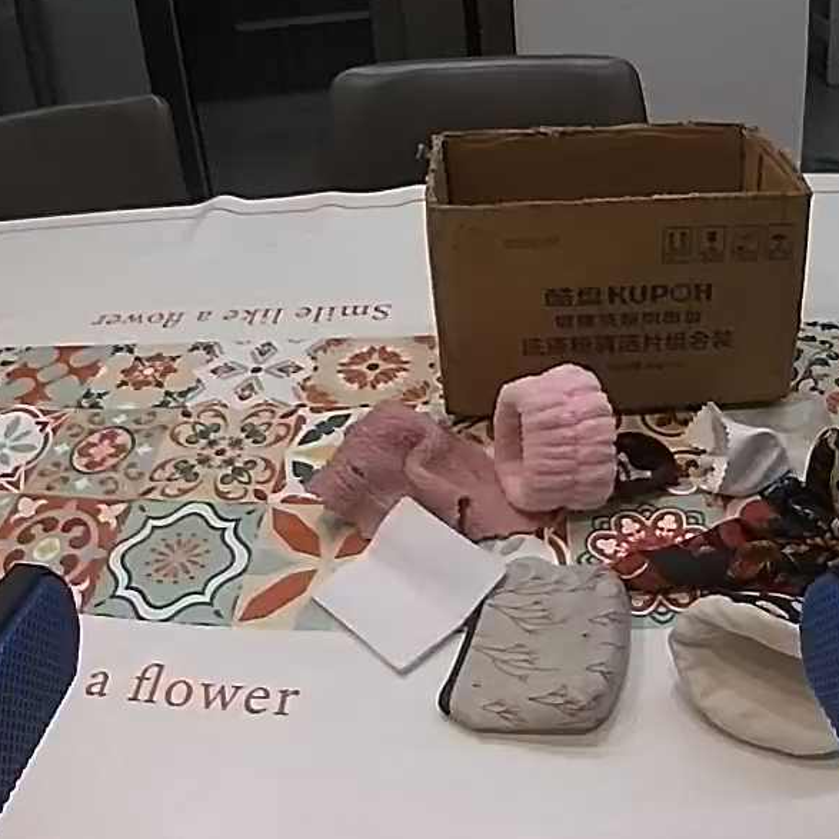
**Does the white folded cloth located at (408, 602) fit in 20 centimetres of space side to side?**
Yep

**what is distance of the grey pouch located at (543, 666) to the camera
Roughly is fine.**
39 centimetres

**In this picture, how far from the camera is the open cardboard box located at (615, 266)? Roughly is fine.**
52 centimetres

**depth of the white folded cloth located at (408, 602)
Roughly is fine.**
45 centimetres

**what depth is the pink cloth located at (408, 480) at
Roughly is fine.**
50 centimetres

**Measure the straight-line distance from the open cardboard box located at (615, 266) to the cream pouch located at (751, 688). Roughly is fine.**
26 centimetres

